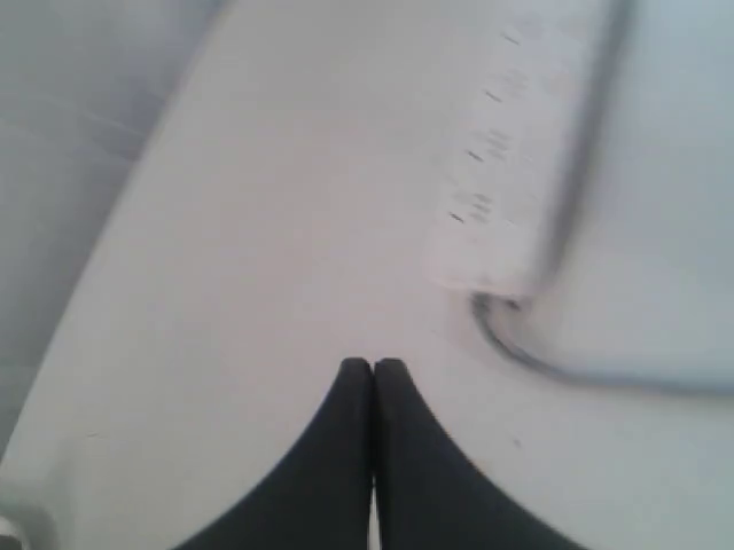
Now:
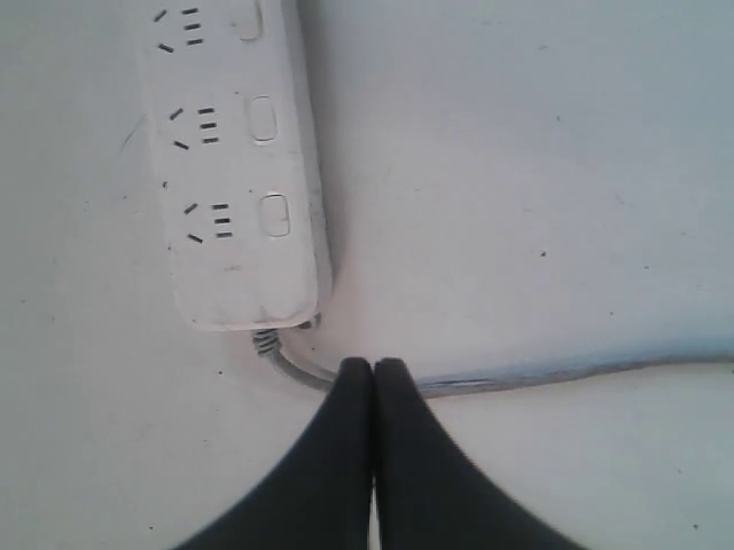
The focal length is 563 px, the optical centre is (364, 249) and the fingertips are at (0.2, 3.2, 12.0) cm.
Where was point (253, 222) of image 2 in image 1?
[501, 211]
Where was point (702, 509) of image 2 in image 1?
out of view
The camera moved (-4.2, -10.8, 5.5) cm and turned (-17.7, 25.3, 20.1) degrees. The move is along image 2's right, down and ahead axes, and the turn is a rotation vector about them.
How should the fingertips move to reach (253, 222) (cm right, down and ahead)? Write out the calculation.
Match in image 1: (501, 211)
Lens distortion: small
Corrected for the turn = (501, 211) rotated by (17.7, -25.3, -20.1) degrees = (196, 24)
Disparity in y = 24 - 222 = -198 px
Pixels from centre = 24 - 249 = -225 px
Depth = (focal length * move down - pixels from centre * move ahead) / disparity = (563 * (-10.8) - (-225) * 5.5) / (-198) = (-6080.4 - (-1237.5)) / (-198) = -4842.9 / (-198) = 24.5 cm
Right of the camera = (x - centre x) * depth / focal length = (253 - 364) * 24.5 / 563 = -4.8 cm
Down from the camera = (y - centre y) * depth / focal length = (222 - 249) * 24.5 / 563 = -1.2 cm
Offset = (right, down, depth) - fingertips = (-4.8, -1.2, 24.5) - (0.2, 3.2, 12.0) = (-5.0, -4.4, 12.5) cm
Between the fingers? no
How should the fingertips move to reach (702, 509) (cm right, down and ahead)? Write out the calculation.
Match in image 1: out of view, so can't triangulate
Estimated depth ~ 23.0 cm
Right of the camera ~ 13.6 cm
Down from the camera ~ 10.5 cm
Offset = (right, down, depth) - fingertips = (13.6, 10.5, 23.0) - (0.2, 3.2, 12.0) = (13.4, 7.3, 11.0) cm
Between the fingers? no
